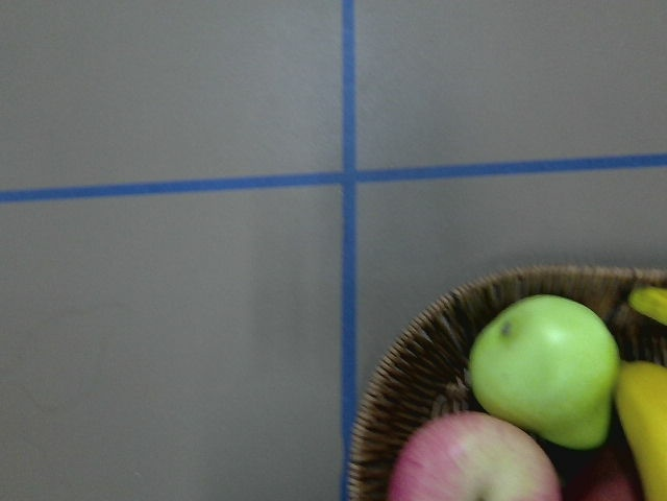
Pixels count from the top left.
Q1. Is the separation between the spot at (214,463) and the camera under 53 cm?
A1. yes

